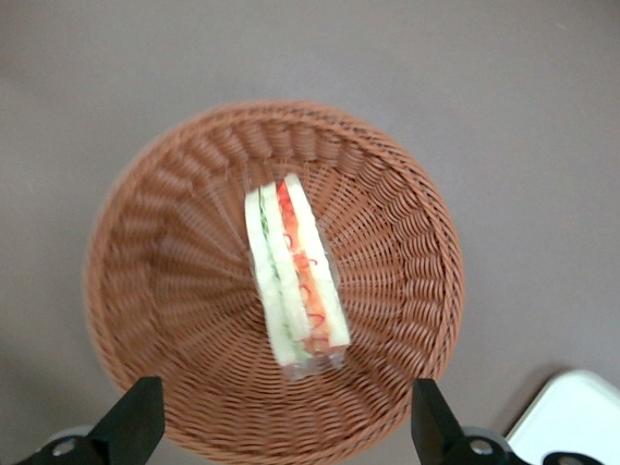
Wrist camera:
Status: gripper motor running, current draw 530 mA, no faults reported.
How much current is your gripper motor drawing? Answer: 530 mA.
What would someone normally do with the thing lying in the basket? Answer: It's a sandwich, so someone would normally eat it.
After a 19 in push forward along its pointing axis, is the end effector still shy of the basket @ x=167, y=310? Answer: No
Side of the basket @ x=167, y=310 with respect to the end effector: left or right? Reply in plain English. Answer: Horizontally, the basket @ x=167, y=310 is offset from the gripper to the left.
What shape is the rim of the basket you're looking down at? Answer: The rim is round.
To point directly at the sandwich @ x=295, y=278, which way does the arm need to shift in the wrist camera view, upward or downward? Reply in plain English. Answer: In my own camera frame, to point at the sandwich @ x=295, y=278 I have to go up.
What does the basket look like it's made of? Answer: It seems to be made of woven wicker or a wicker-like material.
